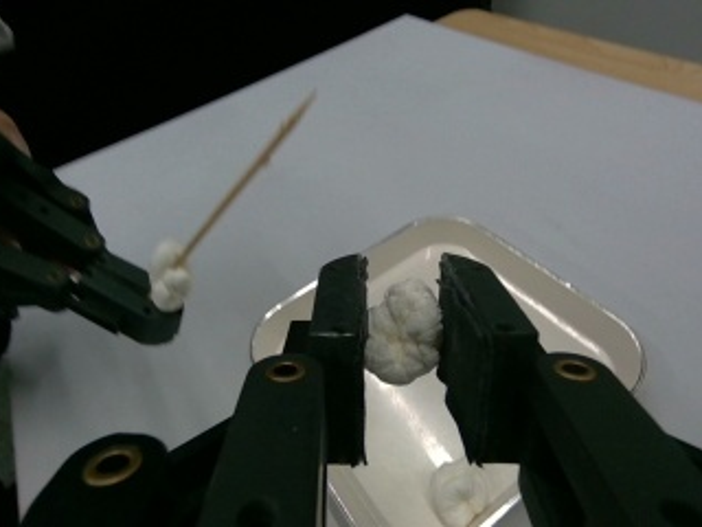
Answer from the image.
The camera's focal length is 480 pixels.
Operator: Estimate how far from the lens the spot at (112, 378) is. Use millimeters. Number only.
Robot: 277
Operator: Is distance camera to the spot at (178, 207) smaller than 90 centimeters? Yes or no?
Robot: Yes.
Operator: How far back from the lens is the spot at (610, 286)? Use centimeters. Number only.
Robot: 25
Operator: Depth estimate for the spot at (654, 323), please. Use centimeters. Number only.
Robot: 23
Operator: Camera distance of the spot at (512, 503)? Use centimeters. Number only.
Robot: 17
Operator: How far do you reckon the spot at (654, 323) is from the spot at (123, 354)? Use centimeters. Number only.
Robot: 29
